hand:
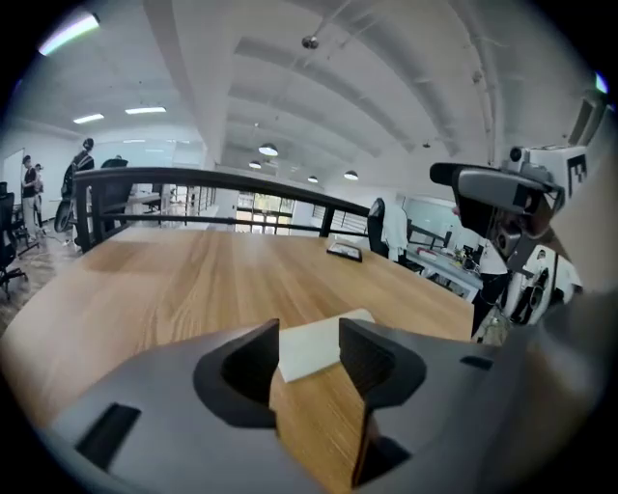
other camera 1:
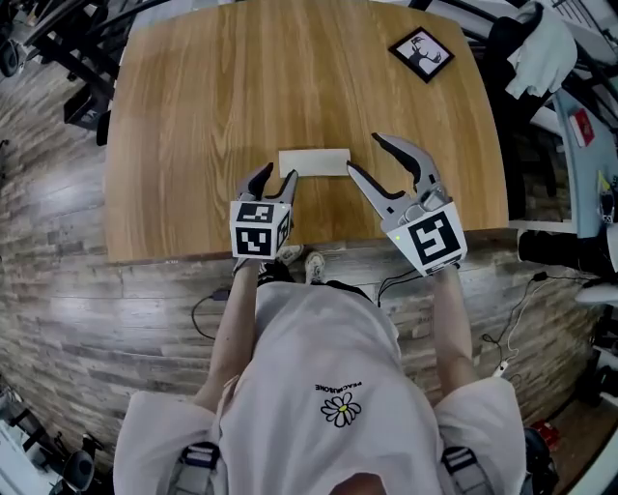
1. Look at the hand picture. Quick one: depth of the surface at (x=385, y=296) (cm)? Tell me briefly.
Close to 34.8 cm.
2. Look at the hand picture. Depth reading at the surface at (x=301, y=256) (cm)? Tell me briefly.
Roughly 51.2 cm from the viewpoint.
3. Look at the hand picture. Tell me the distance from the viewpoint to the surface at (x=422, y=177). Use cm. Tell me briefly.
About 352.4 cm.
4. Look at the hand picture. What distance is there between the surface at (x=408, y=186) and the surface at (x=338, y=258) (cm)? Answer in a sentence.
It comes to 503.2 cm.
